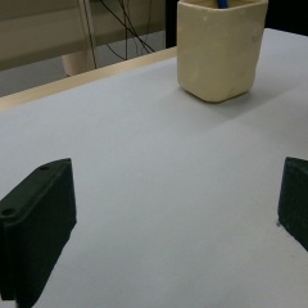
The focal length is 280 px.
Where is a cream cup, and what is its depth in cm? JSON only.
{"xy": [220, 47], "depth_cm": 30.6}
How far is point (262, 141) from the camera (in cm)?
29.2
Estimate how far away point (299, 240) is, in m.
0.091
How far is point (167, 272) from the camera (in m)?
0.185
